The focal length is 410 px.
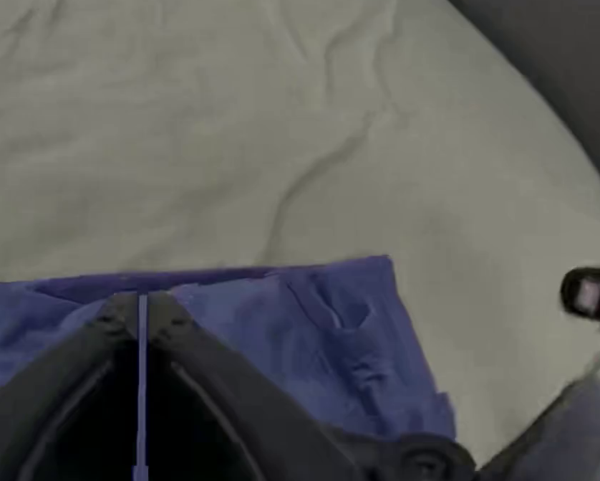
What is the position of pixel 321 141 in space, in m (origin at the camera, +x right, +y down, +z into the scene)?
(0.023, -0.098, 0.413)

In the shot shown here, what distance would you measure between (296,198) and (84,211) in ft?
0.58

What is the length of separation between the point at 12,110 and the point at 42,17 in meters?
0.15

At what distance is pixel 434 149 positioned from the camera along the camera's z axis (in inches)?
20.22

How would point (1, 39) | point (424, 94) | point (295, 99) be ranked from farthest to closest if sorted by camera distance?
point (424, 94)
point (295, 99)
point (1, 39)

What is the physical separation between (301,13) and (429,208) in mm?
361

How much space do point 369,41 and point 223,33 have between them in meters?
0.28

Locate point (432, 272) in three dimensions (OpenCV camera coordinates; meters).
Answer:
(0.127, 0.035, 0.391)

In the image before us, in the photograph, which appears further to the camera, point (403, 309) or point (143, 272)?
point (403, 309)

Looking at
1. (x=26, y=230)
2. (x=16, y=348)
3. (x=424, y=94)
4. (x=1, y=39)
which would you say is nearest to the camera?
(x=16, y=348)

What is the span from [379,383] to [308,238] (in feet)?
0.42

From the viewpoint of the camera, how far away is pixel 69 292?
21.8cm

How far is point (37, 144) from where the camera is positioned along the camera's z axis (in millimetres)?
256

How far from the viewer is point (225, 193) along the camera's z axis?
0.32 metres

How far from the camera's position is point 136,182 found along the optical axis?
28.6cm

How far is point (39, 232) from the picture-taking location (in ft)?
0.75

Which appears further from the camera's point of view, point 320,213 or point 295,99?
point 295,99

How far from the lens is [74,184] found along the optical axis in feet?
0.85

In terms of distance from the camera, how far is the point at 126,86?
32.9cm

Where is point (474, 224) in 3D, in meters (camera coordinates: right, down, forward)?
(0.206, -0.007, 0.468)

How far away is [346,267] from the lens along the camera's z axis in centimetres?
32.8

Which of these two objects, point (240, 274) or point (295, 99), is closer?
point (240, 274)

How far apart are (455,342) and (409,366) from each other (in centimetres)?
9.0
